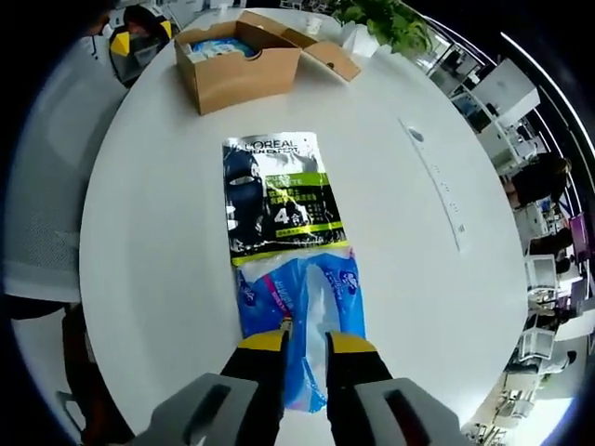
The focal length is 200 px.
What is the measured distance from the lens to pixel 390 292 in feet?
0.690

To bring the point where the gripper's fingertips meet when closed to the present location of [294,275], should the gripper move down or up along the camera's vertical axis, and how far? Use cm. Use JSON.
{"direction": "up", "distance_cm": 3.0}

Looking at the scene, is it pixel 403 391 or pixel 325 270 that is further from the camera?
pixel 325 270

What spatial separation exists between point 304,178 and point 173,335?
220 mm

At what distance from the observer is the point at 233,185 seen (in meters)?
0.196

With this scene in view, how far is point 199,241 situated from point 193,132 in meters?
0.155

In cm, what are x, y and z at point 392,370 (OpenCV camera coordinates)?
(10.6, 16.1, 18.4)

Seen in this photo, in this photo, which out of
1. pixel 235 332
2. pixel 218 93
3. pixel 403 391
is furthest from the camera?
pixel 218 93

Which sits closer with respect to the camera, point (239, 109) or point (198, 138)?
point (198, 138)

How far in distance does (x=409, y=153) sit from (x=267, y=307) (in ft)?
1.104

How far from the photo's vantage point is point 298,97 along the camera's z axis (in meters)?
0.267

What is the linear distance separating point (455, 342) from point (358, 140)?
362mm

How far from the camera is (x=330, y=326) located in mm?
121

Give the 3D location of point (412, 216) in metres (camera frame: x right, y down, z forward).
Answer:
(0.152, -0.032, 0.251)

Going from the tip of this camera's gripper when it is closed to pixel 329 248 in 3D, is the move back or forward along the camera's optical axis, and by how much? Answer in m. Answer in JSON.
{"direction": "forward", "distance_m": 0.075}

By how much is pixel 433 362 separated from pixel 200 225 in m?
0.354

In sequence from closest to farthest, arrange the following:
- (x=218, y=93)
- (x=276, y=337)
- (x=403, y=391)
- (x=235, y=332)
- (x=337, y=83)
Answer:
(x=403, y=391) < (x=276, y=337) < (x=235, y=332) < (x=218, y=93) < (x=337, y=83)

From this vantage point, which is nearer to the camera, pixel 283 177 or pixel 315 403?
pixel 315 403

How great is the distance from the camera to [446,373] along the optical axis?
0.200 metres

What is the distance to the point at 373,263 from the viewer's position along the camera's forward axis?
21.4cm

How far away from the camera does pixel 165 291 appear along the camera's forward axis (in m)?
0.151

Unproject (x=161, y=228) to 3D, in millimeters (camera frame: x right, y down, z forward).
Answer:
(-151, -11, 165)

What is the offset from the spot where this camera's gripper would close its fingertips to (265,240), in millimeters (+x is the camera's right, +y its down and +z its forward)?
(-51, -54, 60)

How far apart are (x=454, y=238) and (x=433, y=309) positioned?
13.7 cm

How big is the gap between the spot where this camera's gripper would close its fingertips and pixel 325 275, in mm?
31

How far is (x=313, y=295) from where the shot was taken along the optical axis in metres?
0.127

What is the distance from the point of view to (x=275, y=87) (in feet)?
0.791
